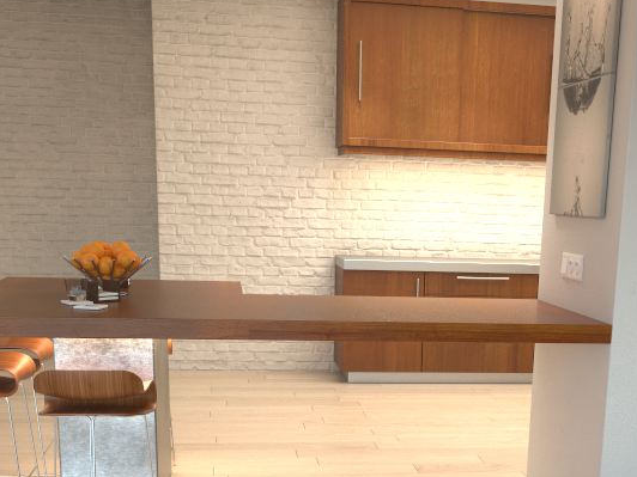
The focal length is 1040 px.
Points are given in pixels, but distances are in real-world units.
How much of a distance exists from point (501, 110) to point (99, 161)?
365cm

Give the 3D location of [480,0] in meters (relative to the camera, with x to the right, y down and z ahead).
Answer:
(1.17, -1.65, 7.92)

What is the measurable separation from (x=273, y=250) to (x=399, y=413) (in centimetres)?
204

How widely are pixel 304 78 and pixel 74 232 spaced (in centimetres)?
274

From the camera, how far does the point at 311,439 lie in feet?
19.5

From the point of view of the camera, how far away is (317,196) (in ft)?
27.2

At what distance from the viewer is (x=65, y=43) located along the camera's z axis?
963cm

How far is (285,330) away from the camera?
3820mm

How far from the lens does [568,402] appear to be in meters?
4.39

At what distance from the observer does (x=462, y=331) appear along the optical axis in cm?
388

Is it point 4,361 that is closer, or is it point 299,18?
point 4,361

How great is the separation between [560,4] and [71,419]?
8.94 feet

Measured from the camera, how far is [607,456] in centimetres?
395

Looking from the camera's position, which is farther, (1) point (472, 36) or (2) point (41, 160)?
(2) point (41, 160)

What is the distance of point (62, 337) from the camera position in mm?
3755

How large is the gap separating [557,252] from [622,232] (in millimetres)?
749

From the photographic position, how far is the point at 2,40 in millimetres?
9580

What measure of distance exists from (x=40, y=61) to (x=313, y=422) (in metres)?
4.68

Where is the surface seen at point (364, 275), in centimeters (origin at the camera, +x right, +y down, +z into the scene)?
(33, 27, 775)

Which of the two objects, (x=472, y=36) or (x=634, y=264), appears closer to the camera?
(x=634, y=264)

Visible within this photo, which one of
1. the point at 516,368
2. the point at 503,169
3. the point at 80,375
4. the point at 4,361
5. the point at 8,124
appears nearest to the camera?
the point at 80,375

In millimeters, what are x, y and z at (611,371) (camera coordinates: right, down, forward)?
(1121, 492, 3935)

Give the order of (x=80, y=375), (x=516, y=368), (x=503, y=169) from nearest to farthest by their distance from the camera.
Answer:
(x=80, y=375) < (x=516, y=368) < (x=503, y=169)
